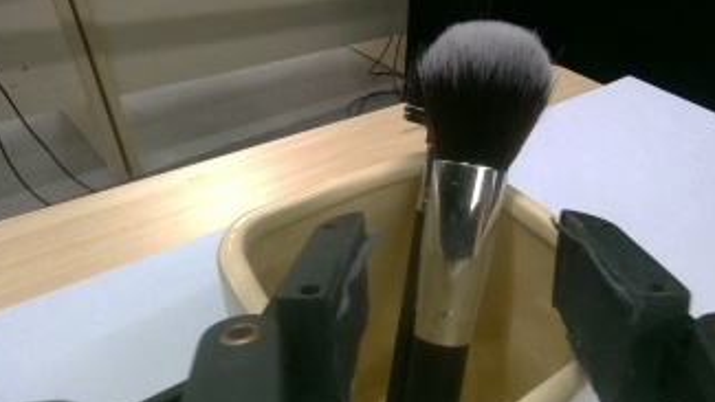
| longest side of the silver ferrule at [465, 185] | 5 cm |
